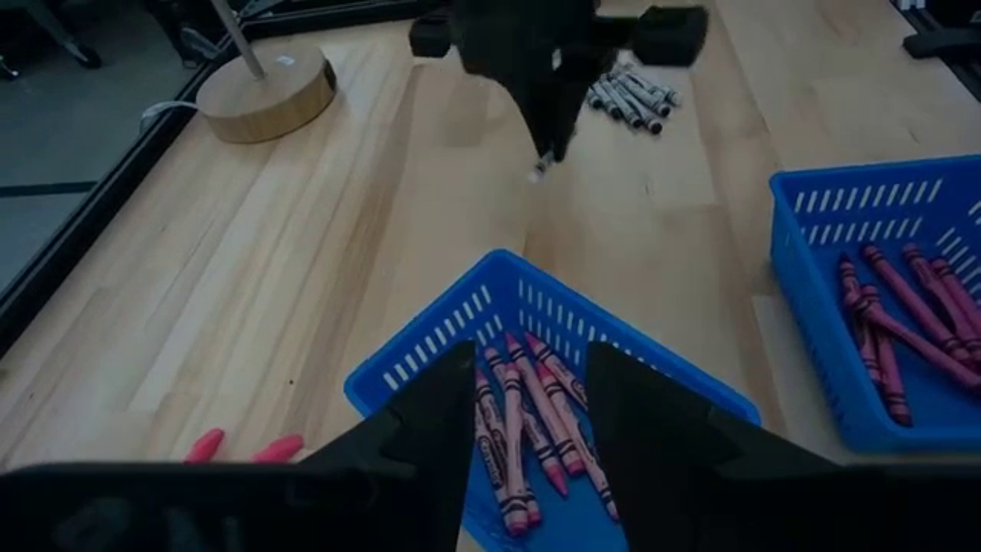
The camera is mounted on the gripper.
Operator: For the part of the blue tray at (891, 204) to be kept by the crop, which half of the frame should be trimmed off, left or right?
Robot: Left
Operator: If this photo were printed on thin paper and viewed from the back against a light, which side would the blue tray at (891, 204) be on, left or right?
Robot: Left
